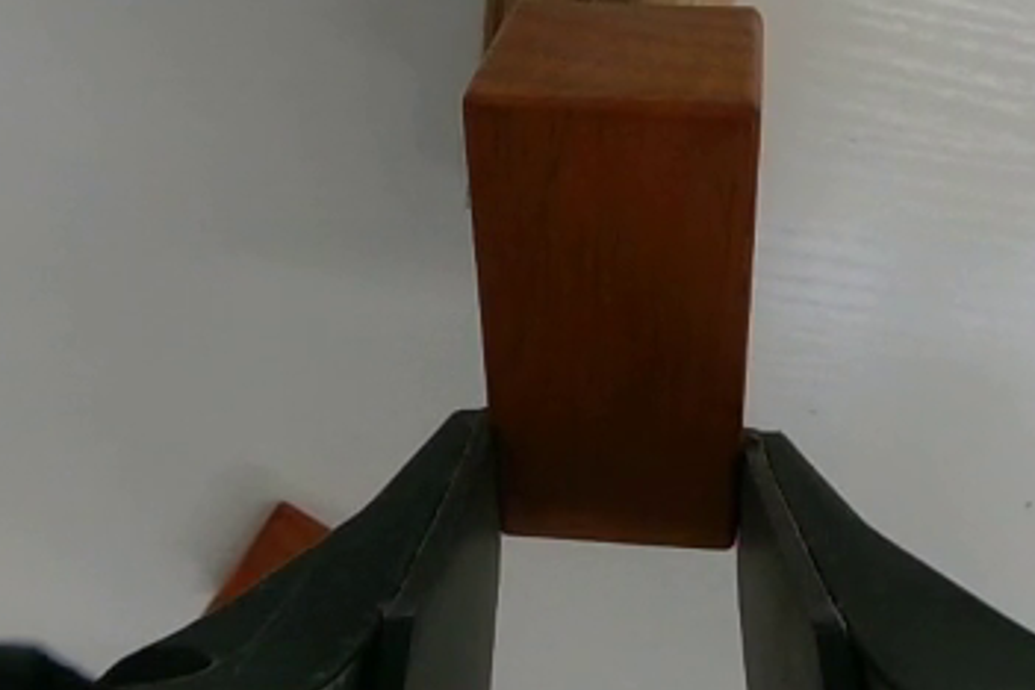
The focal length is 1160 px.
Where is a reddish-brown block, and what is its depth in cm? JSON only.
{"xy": [608, 116], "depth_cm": 11.5}
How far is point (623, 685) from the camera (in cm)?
33.3
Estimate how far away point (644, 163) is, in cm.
11.8
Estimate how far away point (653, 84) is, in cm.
11.7
